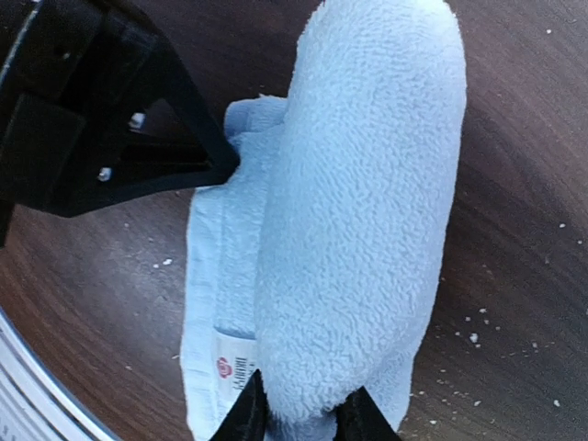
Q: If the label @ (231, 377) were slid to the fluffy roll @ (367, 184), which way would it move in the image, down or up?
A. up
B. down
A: A
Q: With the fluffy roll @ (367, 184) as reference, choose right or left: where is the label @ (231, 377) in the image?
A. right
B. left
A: B
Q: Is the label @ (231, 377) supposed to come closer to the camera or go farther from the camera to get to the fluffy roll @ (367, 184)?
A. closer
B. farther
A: A
